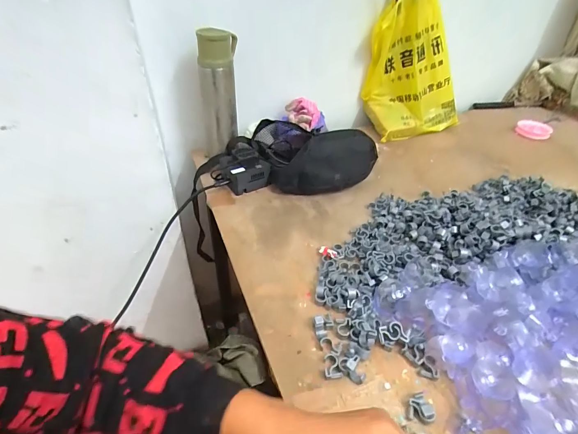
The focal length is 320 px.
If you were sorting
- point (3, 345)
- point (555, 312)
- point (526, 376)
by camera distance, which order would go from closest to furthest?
point (3, 345)
point (526, 376)
point (555, 312)

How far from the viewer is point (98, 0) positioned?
1.347 feet

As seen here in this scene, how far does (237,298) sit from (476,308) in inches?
32.95

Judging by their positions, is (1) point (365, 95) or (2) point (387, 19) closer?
(2) point (387, 19)

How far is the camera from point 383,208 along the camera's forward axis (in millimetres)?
569

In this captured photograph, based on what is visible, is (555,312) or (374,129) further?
(374,129)

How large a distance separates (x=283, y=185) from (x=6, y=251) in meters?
0.522

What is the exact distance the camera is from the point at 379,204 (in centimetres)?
58.2

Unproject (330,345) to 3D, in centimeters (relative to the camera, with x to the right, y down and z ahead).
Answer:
(4.8, 14.9, 37.7)

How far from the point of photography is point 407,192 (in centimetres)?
65.0

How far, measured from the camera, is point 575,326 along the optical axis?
374mm

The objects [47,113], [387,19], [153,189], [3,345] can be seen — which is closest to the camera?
[3,345]

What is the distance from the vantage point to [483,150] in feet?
2.634

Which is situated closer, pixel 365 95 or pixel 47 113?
pixel 47 113

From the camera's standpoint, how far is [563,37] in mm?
998

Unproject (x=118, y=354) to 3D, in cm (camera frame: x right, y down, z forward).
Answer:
(-14.9, 12.0, 28.3)

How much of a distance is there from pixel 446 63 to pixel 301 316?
74.0 cm

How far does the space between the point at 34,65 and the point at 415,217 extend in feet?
1.946

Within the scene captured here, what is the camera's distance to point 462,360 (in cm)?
33.8

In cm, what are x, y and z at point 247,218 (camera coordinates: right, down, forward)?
(-7.0, 0.2, 55.0)

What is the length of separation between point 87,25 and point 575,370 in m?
0.709

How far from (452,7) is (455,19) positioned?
0.057m

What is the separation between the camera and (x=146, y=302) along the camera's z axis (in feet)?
2.479
